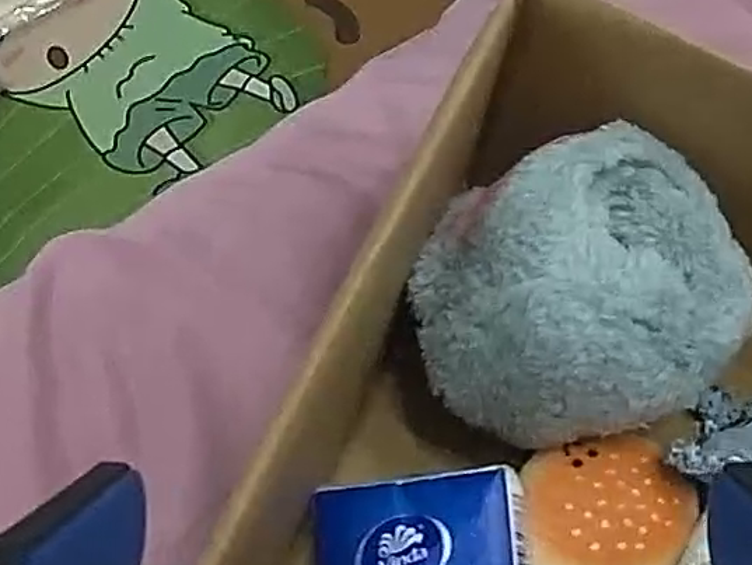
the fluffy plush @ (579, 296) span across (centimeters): 9.1
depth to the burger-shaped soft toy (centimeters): 26.1
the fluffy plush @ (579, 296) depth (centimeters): 24.4
